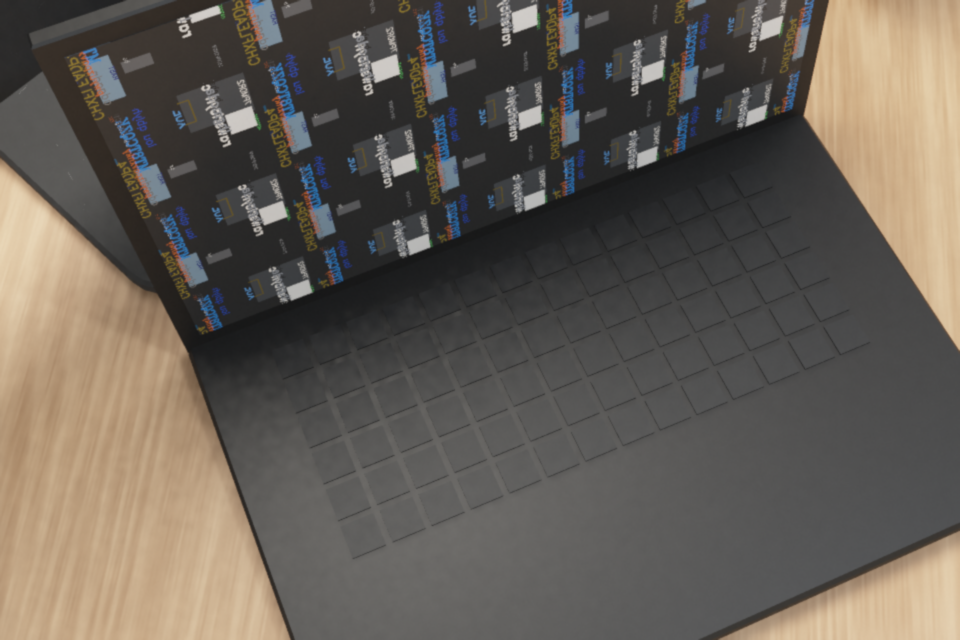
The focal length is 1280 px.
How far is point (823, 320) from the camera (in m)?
0.616
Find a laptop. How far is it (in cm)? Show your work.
Pixel: (523, 306)
Edges: (170, 319), (938, 319)
Size in the image = 938 − 170 = 768 px
Actual size ≈ 36.4 cm
Depth = focal length × actual size ÷ size in the image = 1280 × 36.4 ÷ 768 = 60.7 cm
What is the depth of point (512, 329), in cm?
61.9
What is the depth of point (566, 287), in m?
0.627
